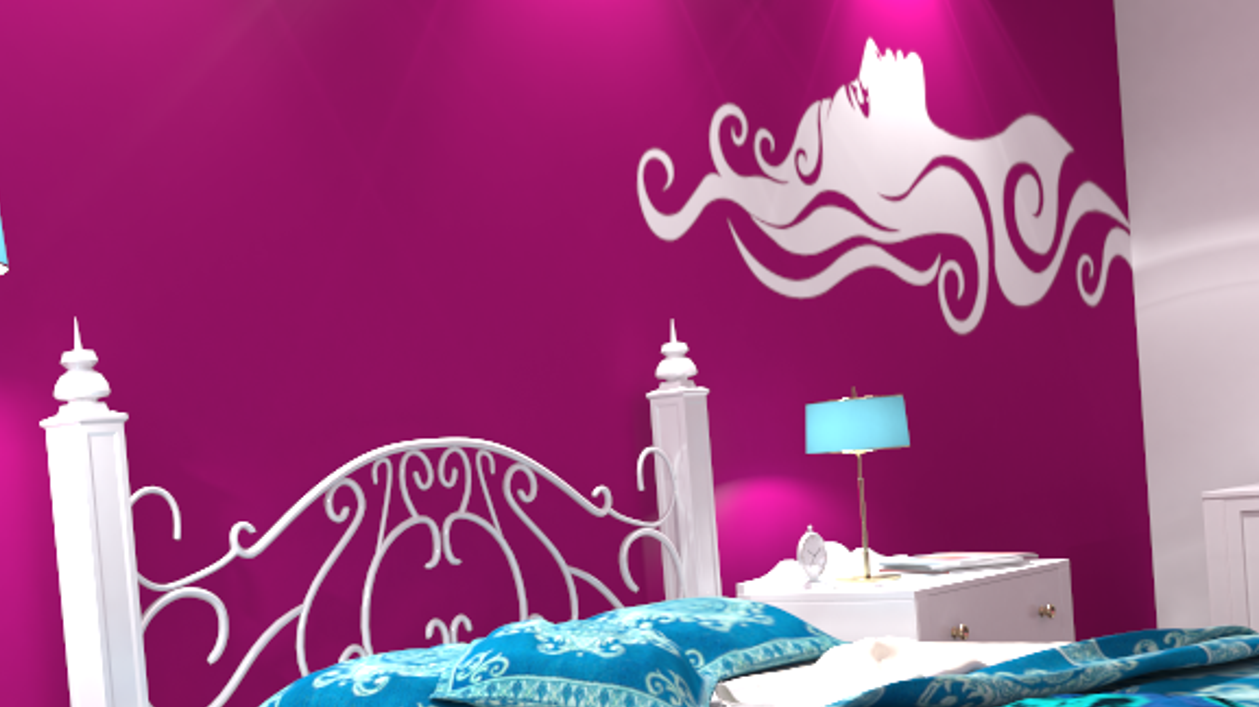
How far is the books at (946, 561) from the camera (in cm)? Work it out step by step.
Edges: (874, 566), (1036, 557)
True span: about 37.8 cm
Span in pixels = sqrt((1036 - 874)^2 + (566 - 557)^2) = 162 px
Focal length: about 1930 px
Distance from the camera = focal length * true span / span in pixels = 1930 * 37.8 / 162 = 450.3 cm
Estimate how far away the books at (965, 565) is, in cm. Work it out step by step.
Edges: (880, 560), (1037, 559)
True span: about 36.7 cm
Span in pixels = sqrt((1037 - 880)^2 + (560 - 559)^2) = 157 px
Distance from the camera = focal length * true span / span in pixels = 1930 * 36.7 / 157 = 451.2 cm
